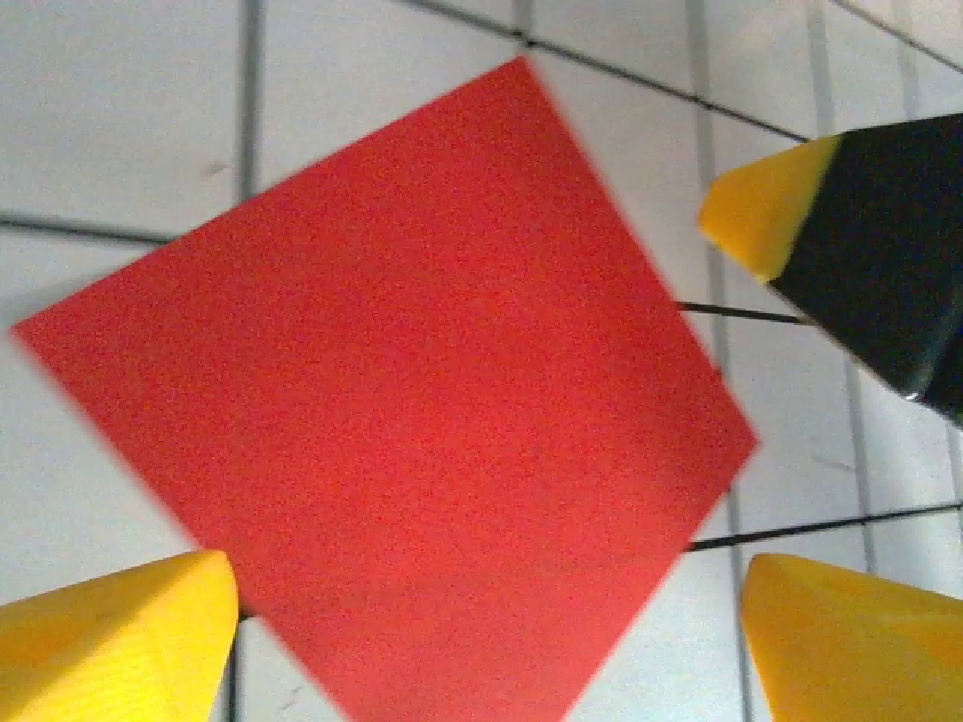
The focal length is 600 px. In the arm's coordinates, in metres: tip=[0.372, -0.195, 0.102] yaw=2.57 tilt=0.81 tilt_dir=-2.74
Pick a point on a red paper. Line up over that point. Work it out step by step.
Red paper: at (416, 384)
Spot straight below the gripper: (323, 530)
Error right in the picture ≈ 0.027 m
Error up in the picture ≈ 0.045 m
Picture right, in the arm's axes = (cos(yaw), sin(yaw)) = (cos(2.57), sin(2.57)) = (-0.841, 0.541)
Picture up, in the arm's axes = (-sin(yaw), cos(yaw)) = (-0.541, -0.841)
Move = error right × picture right + error up × picture up = 0.027 × (-0.841, 0.541) + 0.045 × (-0.541, -0.841) = (-0.047, -0.023) m
Target = tip + move = (0.372, -0.195) + (-0.047, -0.023) = (0.325, -0.218) m
Distance to move = √((-0.047)² + (-0.023)²) = 0.052 m
Already lined up (within 0.02 m)? 0.052 ≥ 0.02, so no
